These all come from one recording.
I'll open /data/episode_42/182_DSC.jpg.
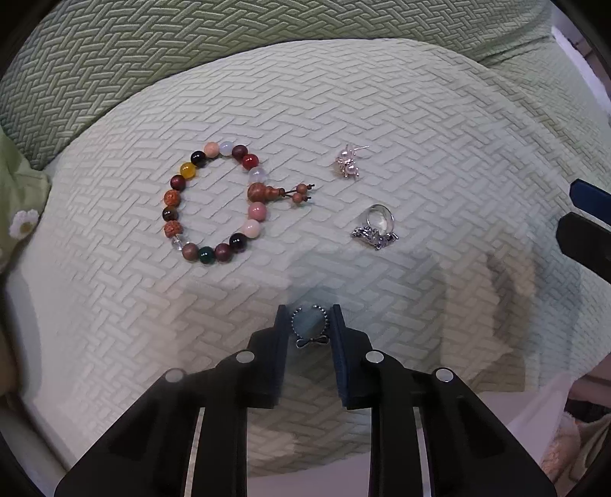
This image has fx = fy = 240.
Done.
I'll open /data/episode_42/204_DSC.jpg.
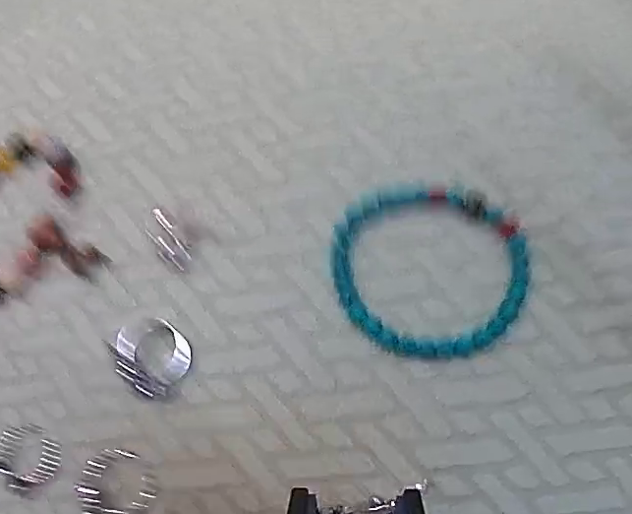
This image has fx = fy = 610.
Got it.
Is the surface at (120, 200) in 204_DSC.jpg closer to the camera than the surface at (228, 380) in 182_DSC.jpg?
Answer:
no
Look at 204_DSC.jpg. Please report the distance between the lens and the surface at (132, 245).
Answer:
~209mm
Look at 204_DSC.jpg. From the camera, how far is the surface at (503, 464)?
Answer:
~160mm
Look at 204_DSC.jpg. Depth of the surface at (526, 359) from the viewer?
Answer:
~170mm
